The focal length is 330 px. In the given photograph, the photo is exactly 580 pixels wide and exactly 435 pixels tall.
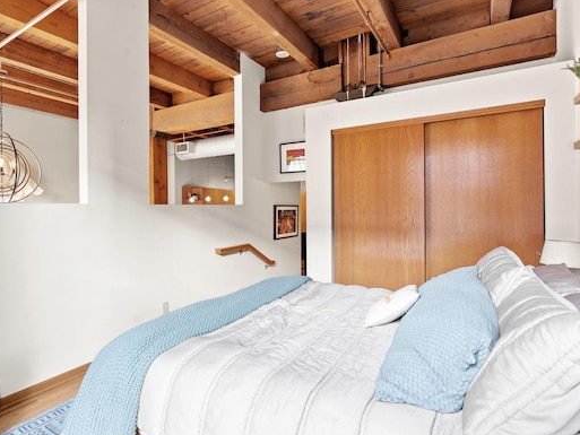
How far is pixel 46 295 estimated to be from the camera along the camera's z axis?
7.25 feet

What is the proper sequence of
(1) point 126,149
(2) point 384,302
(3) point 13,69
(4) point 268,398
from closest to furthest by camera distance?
(4) point 268,398 < (2) point 384,302 < (1) point 126,149 < (3) point 13,69

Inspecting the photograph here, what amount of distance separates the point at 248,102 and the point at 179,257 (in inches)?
84.8

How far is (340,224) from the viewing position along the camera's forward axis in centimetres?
364

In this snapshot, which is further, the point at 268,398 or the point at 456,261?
the point at 456,261

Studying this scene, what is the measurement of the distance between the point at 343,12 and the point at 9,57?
11.1 feet

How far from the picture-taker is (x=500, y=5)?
3.00 m

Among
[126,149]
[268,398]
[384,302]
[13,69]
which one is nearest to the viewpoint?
[268,398]

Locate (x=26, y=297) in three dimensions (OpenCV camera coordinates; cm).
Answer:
(-177, 54, 210)

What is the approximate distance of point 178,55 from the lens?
12.9 ft

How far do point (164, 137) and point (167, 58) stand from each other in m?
1.77

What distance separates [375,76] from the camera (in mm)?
3737

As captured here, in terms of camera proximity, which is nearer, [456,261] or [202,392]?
[202,392]

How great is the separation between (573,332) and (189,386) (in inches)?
45.7

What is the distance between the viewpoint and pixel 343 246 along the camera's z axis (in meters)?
3.63

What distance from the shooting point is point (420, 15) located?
3516 millimetres

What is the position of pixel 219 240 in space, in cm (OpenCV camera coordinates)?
(-81, 26, 376)

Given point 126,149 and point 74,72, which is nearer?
point 126,149

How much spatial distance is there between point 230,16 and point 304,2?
30.0 inches

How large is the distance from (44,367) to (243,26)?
3573 mm

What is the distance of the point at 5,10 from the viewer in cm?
249

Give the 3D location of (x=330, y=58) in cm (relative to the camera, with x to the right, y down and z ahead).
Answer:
(49, -197, 418)

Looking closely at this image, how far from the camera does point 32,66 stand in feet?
10.8
